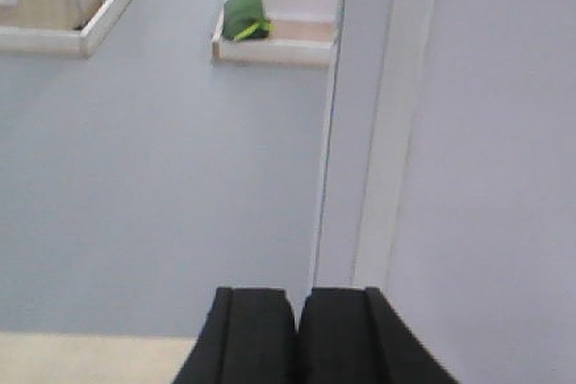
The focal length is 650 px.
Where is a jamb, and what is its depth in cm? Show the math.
Pixel: (384, 78)
Endpoints: (382, 74), (418, 79)
Size in pixels = √((418 - 382)² + (79 - 74)²) = 36 px
Actual size ≈ 2.8 cm
Distance from the camera = focal length · actual size / size in pixels = 650 · 2.8 / 36 = 50.6 cm
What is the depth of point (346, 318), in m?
0.101
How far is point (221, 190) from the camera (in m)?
1.957
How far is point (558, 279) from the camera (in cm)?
57.5
